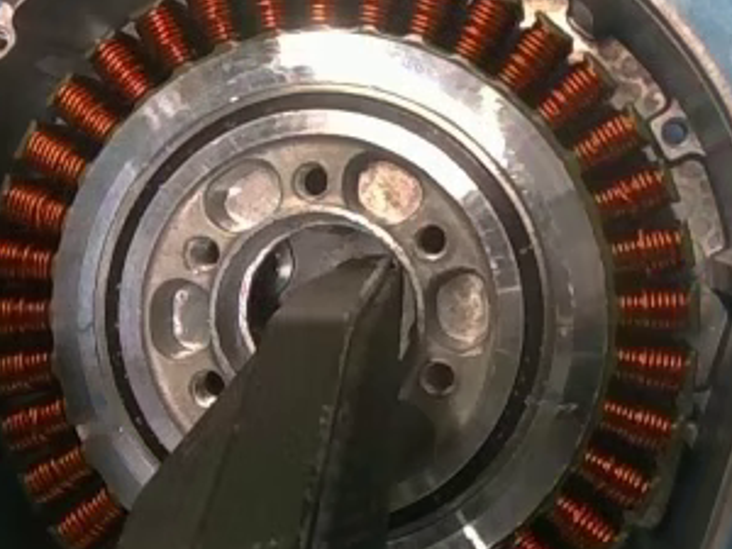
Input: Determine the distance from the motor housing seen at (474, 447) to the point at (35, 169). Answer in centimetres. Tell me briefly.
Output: Looks like 6.0 centimetres.
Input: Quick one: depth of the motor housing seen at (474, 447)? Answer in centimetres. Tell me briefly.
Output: Depth: 10.7 centimetres.
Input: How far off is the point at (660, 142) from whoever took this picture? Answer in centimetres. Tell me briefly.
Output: Close to 10.3 centimetres.
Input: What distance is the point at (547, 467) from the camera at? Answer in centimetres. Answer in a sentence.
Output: I'd say 10.6 centimetres.
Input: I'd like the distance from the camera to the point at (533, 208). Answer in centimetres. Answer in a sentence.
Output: I'd say 10.4 centimetres.
